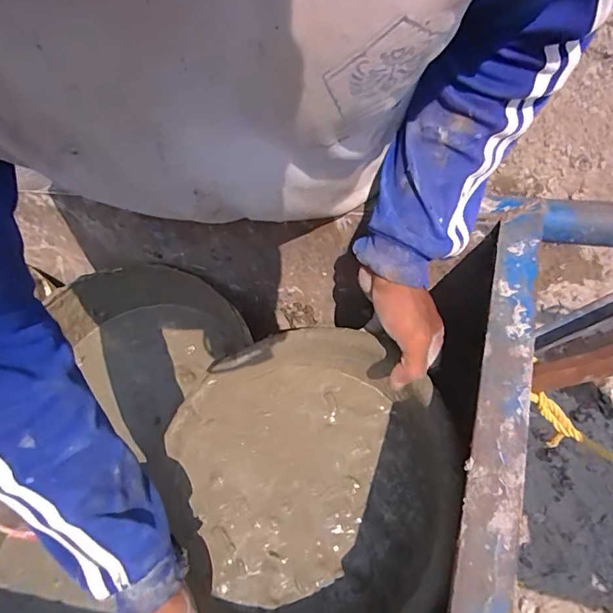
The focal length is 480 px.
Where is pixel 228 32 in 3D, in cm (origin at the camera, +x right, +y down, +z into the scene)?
(-3.2, -11.2, 20.0)

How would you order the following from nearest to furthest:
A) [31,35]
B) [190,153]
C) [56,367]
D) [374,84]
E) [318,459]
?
1. [31,35]
2. [374,84]
3. [190,153]
4. [56,367]
5. [318,459]

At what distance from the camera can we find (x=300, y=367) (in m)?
0.53

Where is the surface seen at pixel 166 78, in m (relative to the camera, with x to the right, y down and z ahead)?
(-0.063, -0.102, 0.220)

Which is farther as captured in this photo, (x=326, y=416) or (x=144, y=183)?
(x=326, y=416)

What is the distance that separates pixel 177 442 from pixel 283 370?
0.13 metres

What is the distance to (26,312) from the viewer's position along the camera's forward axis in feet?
1.11

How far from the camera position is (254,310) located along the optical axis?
0.70m

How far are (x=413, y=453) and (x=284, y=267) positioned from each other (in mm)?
264

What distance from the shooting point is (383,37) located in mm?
210

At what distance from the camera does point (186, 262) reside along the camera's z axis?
642mm

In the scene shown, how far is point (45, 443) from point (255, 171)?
0.23 m

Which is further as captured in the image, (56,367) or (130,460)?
(130,460)

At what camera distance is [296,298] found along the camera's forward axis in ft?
2.12

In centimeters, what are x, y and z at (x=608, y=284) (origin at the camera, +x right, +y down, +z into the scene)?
(86.8, -6.1, 134.5)

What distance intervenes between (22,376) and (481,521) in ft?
1.01

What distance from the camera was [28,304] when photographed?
0.34 metres

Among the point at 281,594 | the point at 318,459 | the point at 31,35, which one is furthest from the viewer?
the point at 318,459

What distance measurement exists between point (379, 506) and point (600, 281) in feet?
3.97

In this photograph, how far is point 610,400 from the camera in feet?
3.86

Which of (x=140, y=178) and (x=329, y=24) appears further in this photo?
(x=140, y=178)

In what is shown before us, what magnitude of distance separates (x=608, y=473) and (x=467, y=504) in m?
1.05

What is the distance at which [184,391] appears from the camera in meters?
0.66
